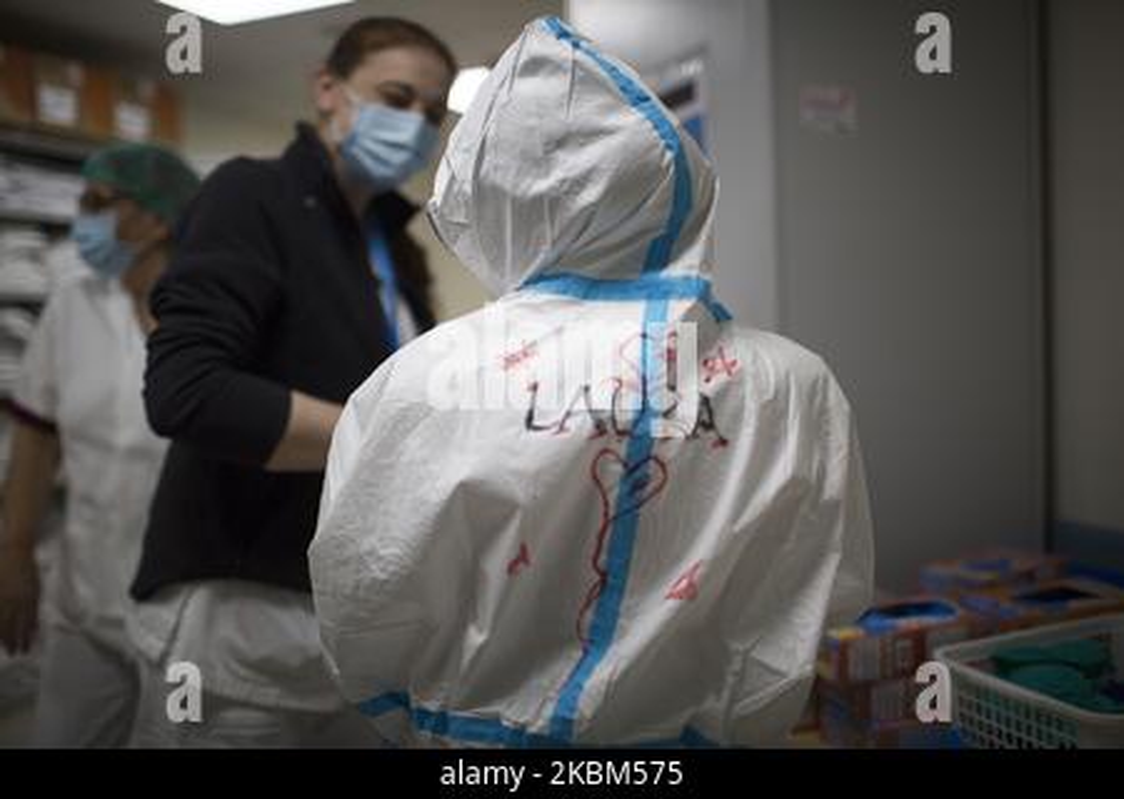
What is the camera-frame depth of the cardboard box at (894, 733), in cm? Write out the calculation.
Opposite edges: (821, 722), (963, 747)
Real size across the line of sight: about 16.5 cm
Apparent size = sqrt((963 - 821)^2 + (747 - 722)^2) = 144 px
Focal length: about 770 px
Depth = focal length * real size / apparent size = 770 * 16.5 / 144 = 88.2 cm
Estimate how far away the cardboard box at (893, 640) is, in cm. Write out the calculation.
Opposite edges: (817, 664), (970, 621)
Real size across the line of sight: about 19.1 cm
Apparent size = sqrt((970 - 817)^2 + (664 - 621)^2) = 159 px
Depth = focal length * real size / apparent size = 770 * 19.1 / 159 = 92.5 cm
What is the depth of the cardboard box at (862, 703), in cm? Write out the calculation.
Opposite edges: (818, 694), (921, 688)
Real size across the line of sight: about 12.1 cm
Apparent size = sqrt((921 - 818)^2 + (694 - 688)^2) = 103 px
Depth = focal length * real size / apparent size = 770 * 12.1 / 103 = 90.5 cm
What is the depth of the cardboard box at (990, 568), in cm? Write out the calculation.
Opposite edges: (918, 580), (1061, 560)
Real size across the line of sight: about 18.7 cm
Apparent size = sqrt((1061 - 918)^2 + (580 - 560)^2) = 144 px
Depth = focal length * real size / apparent size = 770 * 18.7 / 144 = 100.0 cm
